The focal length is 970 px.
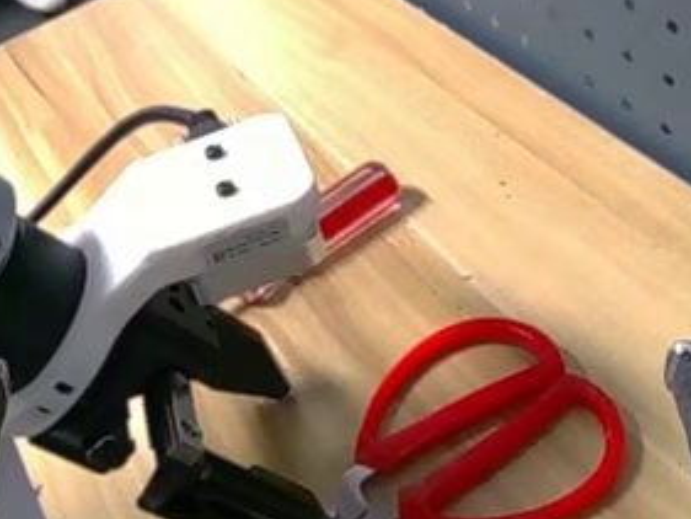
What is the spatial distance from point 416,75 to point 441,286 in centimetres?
15.4

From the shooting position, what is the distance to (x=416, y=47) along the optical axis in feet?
1.782

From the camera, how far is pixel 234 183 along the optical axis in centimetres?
27.4

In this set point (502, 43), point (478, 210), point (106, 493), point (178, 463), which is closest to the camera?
point (178, 463)

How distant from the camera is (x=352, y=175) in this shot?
452 mm

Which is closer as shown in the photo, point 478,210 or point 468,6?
point 478,210

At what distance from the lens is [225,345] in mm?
323

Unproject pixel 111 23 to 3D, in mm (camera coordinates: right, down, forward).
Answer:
(-159, -160, 653)

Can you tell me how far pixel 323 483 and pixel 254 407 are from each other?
0.160 ft

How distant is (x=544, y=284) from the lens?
0.405m

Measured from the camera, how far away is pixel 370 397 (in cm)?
38.3

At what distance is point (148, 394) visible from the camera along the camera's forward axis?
0.994 feet

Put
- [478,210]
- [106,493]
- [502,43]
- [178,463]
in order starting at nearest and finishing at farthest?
[178,463] < [106,493] < [478,210] < [502,43]

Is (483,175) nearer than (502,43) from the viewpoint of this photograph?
Yes

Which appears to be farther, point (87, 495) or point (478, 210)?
point (478, 210)

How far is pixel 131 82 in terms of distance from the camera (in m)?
0.593

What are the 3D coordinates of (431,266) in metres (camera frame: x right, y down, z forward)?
(0.036, 0.004, 0.426)

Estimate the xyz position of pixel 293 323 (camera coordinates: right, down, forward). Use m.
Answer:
(-0.023, 0.028, 0.419)

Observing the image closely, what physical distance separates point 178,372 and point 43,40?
43.1 cm

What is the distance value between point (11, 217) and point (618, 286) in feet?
0.800

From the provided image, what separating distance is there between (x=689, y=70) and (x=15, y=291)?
304mm

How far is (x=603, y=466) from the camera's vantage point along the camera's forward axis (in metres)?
0.335

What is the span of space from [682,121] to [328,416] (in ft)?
0.695
